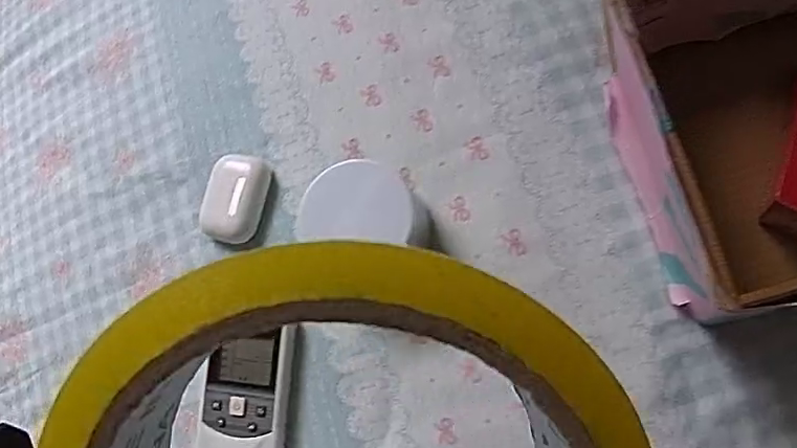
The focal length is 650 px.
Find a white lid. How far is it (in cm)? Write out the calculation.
Pixel: (353, 199)
Edges: (301, 199), (420, 203)
Apparent size = √((420 − 301)² + (203 − 199)²) = 119 px
True size ≈ 6.9 cm
Distance = focal length × true size ÷ apparent size = 650 × 6.9 ÷ 119 = 37.7 cm
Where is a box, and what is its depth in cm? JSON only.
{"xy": [714, 15], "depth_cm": 28.7}
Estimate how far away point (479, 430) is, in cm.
35.0
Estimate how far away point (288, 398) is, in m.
0.39
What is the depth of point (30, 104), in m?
0.54
